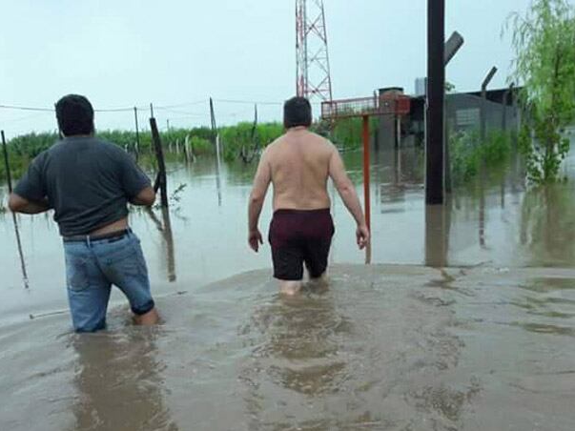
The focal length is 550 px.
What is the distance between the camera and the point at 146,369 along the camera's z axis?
326cm

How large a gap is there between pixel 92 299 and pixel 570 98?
32.4ft

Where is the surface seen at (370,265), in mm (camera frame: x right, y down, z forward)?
(835, 505, 5583)

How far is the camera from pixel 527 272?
5.03 meters

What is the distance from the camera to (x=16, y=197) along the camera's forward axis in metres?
3.61

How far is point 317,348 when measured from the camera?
346cm

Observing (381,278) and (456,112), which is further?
(456,112)

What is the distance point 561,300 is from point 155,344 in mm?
2992

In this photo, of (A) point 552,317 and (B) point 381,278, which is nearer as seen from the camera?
(A) point 552,317

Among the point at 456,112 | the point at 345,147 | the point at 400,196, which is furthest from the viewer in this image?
the point at 345,147

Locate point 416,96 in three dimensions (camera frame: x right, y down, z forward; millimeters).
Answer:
(5818, -5382, 25152)

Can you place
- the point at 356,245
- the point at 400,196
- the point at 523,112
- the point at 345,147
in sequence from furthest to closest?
the point at 345,147
the point at 523,112
the point at 400,196
the point at 356,245

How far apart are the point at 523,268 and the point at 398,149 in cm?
1987

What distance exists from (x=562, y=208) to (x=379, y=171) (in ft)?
26.9

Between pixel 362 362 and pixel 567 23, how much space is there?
955 centimetres

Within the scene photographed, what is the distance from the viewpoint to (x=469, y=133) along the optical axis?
581 inches

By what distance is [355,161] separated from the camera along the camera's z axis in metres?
20.5

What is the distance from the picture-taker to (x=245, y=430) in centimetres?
252

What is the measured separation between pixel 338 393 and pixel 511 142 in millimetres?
17125

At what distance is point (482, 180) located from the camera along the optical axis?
12.0 m

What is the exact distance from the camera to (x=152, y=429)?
8.45ft

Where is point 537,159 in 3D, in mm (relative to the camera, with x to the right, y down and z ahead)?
(4689, -1050, 10558)

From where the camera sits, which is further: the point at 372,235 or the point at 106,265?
the point at 372,235
